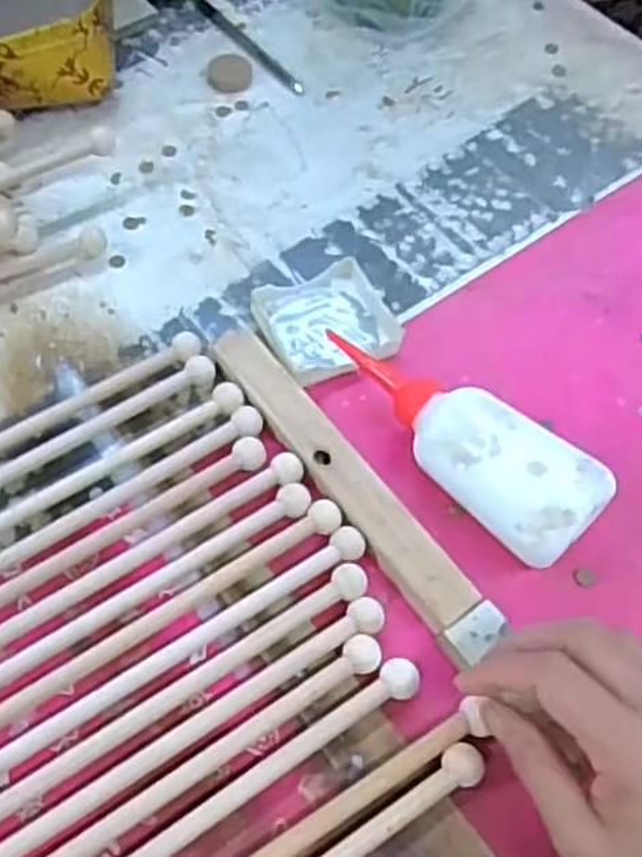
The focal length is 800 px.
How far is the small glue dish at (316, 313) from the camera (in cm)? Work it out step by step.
Opposite edges: (266, 341), (384, 301)
Real size ≈ 7.9 cm
Size in pixels = sqrt((384 - 266)^2 + (341 - 301)^2) = 125 px
Depth = focal length * real size / size in pixels = 800 * 7.9 / 125 = 50.6 cm
